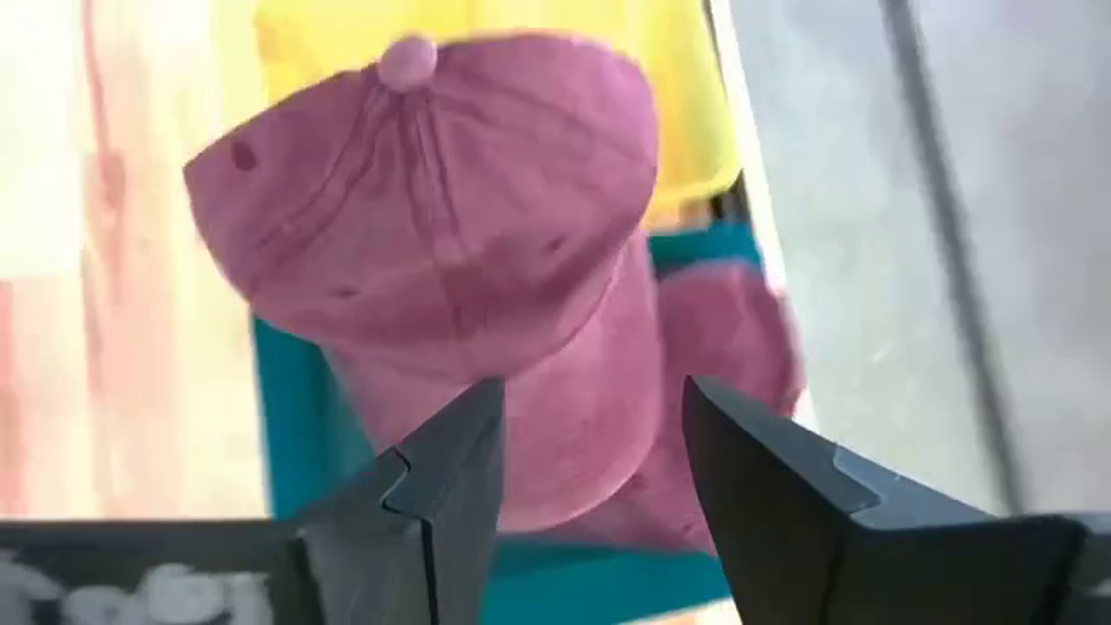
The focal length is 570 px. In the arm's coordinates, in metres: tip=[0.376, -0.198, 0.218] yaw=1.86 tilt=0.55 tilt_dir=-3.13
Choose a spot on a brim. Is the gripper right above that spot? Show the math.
Brim: pixel (584, 396)
Spot straight below the gripper: (531, 409)
Error right in the image ≈ 0.022 m
Error up in the image ≈ 0.005 m
Image right, in the arm's axes = (cos(yaw), sin(yaw)) = (cos(1.86), sin(1.86)) = (-0.285, 0.958)
Image up, in the arm's axes = (-sin(yaw), cos(yaw)) = (-0.958, -0.285)
Move = error right × image right + error up × image up = 0.022 × (-0.285, 0.958) + 0.005 × (-0.958, -0.285) = (-0.011, 0.020) m
Target = tip + move = (0.376, -0.198) + (-0.011, 0.020) = (0.365, -0.178) m
Length of the move = √((-0.011)² + 0.020²) = 0.023 m
Lined up (within 0.02 m)? 0.023 ≥ 0.02, so no
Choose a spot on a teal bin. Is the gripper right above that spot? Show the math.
Teal bin: pixel (558, 584)
Spot straight below the gripper: (531, 409)
Error right in the image ≈ 0.027 m
Error up in the image ≈ -0.092 m
Image right, in the arm's axes = (cos(yaw), sin(yaw)) = (cos(1.86), sin(1.86)) = (-0.285, 0.958)
Image up, in the arm's axes = (-sin(yaw), cos(yaw)) = (-0.958, -0.285)
Move = error right × image right + error up × image up = 0.027 × (-0.285, 0.958) + (-0.092) × (-0.958, -0.285) = (0.080, 0.052) m
Target = tip + move = (0.376, -0.198) + (0.080, 0.052) = (0.456, -0.146) m
Length of the move = √(0.080² + 0.052²) = 0.095 m
Lined up (within 0.02 m)? 0.095 ≥ 0.02, so no
